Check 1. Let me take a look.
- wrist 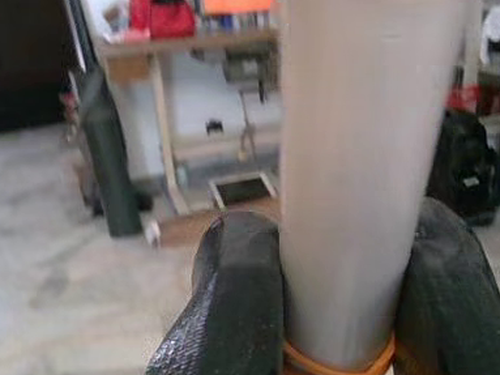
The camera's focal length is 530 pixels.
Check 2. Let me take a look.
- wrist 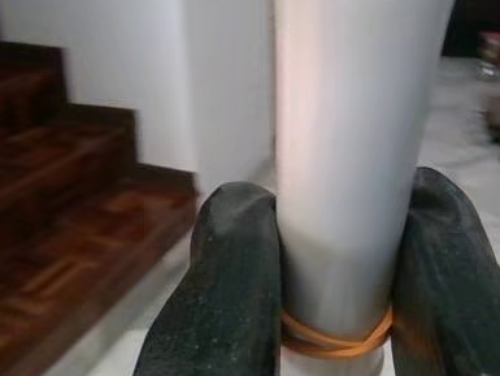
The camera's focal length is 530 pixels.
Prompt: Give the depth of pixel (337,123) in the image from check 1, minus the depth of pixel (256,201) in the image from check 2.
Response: -2.2 centimetres

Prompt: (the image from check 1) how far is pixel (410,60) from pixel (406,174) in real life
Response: 1.5 centimetres

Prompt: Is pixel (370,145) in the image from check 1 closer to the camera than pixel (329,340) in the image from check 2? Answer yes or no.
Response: Yes

